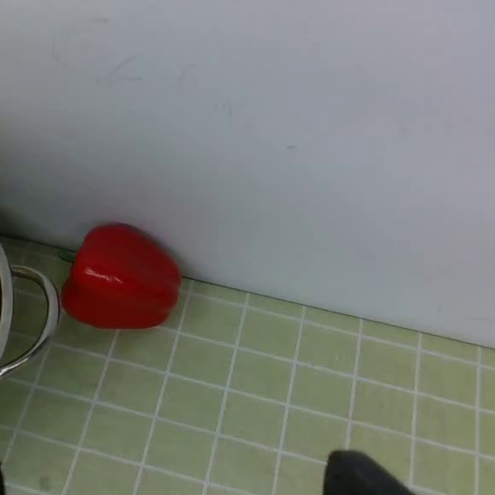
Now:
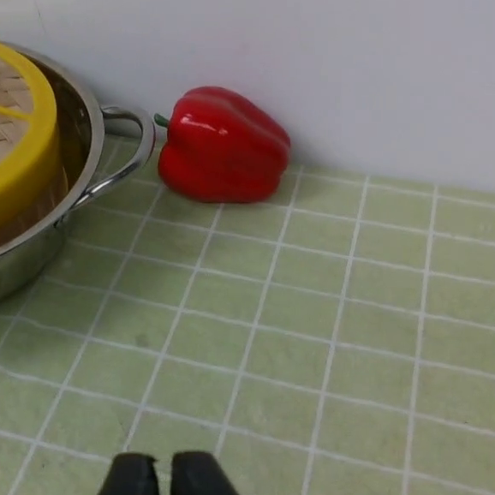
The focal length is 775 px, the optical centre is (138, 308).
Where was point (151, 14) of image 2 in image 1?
[52, 163]
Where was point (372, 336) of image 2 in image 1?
[238, 475]
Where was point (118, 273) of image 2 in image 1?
[24, 408]
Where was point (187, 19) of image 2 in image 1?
[86, 170]
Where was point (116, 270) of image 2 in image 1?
[22, 404]
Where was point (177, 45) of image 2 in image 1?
[78, 187]
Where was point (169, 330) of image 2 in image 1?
[69, 471]
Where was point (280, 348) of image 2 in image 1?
[162, 490]
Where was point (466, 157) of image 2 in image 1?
[329, 291]
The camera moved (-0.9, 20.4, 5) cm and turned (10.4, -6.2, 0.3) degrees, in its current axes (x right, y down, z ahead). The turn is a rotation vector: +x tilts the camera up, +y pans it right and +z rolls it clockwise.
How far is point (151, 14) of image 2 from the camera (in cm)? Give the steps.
Same point in image 1: (52, 163)
Lens distortion: small
With the camera's turn undone = (52, 163) rotated by (-10.4, 6.2, -0.3) degrees = (137, 306)
Parallax in y = 306 - 14 = 292 px
Pixels from centre = 306 - 308 = -2 px
Depth = (focal length * move down - pixels from centre * move ahead) / parallax = (775 * 20.4 - (-2) * 5) / 292 = (15810 - (-10)) / 292 = 15820 / 292 = 54.2 cm
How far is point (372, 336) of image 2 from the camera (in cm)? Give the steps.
Same point in image 1: (238, 475)
Lens distortion: small
With the camera's turn undone = (238, 475) rotated by (-10.4, 6.2, -0.3) degrees = (335, 635)
Parallax in y = 635 - 336 = 299 px
Pixels from centre = 635 - 308 = 327 px
Depth = (focal length * move down - pixels from centre * move ahead) / parallax = (775 * 20.4 - 327 * 5) / 299 = (15810 - 1635) / 299 = 14175 / 299 = 47.4 cm
